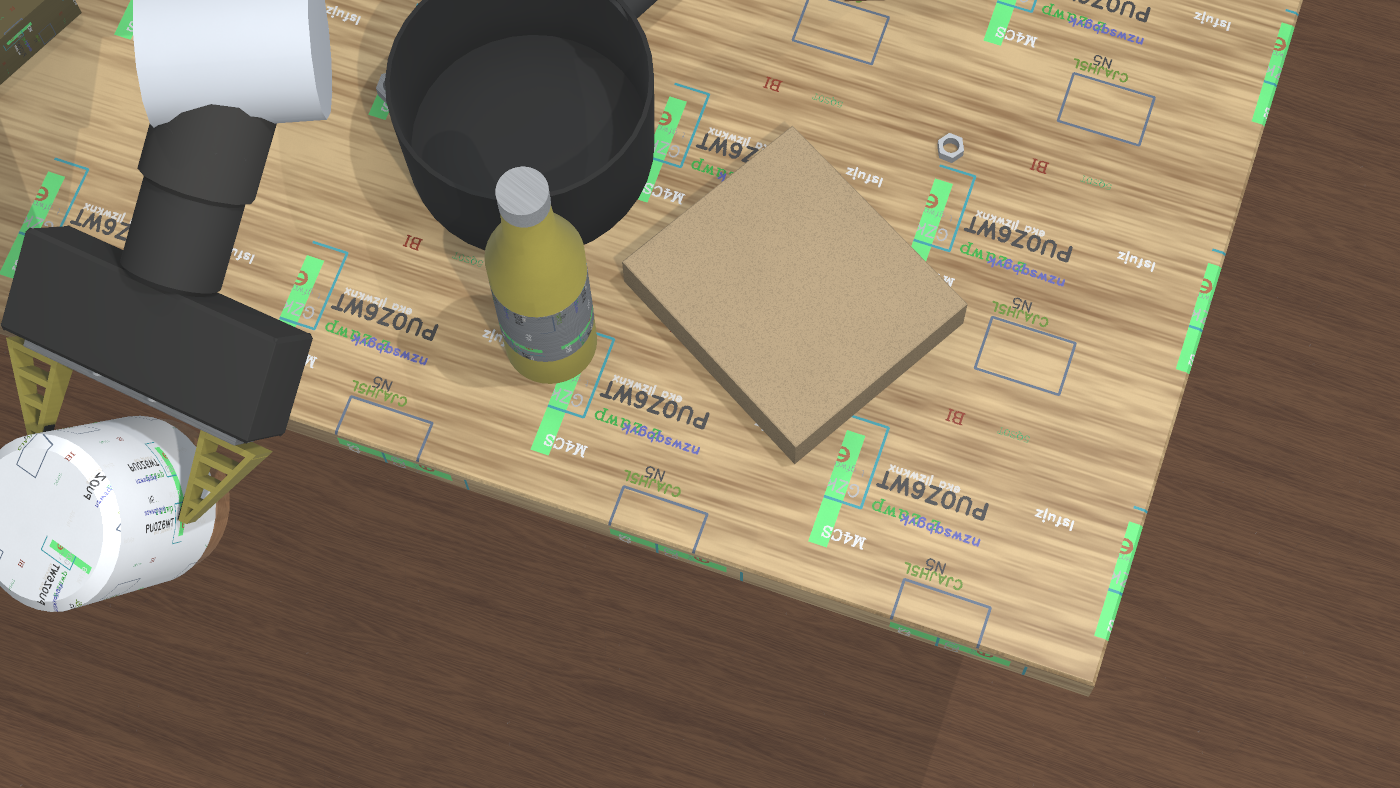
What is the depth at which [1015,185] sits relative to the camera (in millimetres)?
1668

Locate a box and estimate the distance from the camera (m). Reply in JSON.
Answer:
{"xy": [794, 293], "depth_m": 1.606}

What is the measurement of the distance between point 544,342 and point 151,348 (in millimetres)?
371

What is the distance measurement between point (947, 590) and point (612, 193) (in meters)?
0.33

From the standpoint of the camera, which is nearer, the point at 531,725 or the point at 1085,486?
the point at 1085,486

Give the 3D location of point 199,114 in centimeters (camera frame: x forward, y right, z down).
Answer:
(119.1, -23.6, -13.2)

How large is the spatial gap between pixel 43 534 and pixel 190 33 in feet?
0.83

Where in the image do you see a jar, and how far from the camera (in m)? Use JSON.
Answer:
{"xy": [100, 511], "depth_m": 1.204}

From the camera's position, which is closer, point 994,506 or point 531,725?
point 994,506

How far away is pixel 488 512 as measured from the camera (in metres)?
2.47

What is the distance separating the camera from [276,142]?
1.69 metres

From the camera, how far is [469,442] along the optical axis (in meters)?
1.61

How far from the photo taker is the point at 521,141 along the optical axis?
1.68 meters

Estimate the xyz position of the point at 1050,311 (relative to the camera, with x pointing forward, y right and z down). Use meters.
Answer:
(1.637, 0.227, -0.053)

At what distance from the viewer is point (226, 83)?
1181mm

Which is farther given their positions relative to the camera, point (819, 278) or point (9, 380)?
point (9, 380)

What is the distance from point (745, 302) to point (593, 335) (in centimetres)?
9.9

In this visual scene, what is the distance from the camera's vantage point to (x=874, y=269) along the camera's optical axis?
161.1cm

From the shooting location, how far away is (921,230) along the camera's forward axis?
165.8 centimetres
